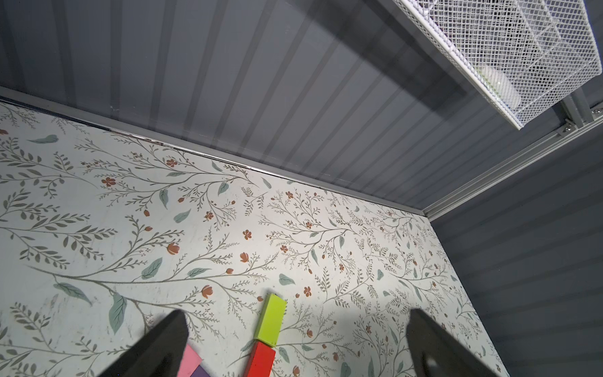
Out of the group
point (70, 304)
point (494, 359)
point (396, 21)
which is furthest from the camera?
point (494, 359)

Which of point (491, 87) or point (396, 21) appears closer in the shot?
point (491, 87)

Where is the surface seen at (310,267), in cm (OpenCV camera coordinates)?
(1.7, 14.1, 43.2)

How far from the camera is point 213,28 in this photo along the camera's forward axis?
12.68 inches

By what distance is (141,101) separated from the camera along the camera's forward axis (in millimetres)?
381

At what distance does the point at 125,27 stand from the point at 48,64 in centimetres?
13.1

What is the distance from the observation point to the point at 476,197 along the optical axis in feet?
2.61

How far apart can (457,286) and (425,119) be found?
49.7 cm

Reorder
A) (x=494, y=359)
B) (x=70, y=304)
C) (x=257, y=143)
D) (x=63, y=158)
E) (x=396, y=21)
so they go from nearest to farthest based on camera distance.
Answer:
(x=70, y=304)
(x=63, y=158)
(x=396, y=21)
(x=257, y=143)
(x=494, y=359)

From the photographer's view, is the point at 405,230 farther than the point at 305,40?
Yes

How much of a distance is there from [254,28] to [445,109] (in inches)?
17.26

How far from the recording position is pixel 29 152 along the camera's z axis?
28.1cm

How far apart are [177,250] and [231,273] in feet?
0.27

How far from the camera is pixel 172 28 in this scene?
0.31 metres

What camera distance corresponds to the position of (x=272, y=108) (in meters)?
0.44

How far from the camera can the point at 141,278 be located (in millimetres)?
275

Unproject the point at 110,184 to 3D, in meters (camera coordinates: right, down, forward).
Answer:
(-0.271, -0.005, 0.314)

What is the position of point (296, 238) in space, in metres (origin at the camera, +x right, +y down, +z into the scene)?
(-0.010, 0.093, 0.452)

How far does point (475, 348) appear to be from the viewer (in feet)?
1.92

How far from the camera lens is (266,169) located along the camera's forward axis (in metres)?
0.51

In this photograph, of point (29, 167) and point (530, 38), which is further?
point (530, 38)

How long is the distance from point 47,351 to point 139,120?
333 millimetres

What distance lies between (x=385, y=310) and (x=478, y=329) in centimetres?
36.7
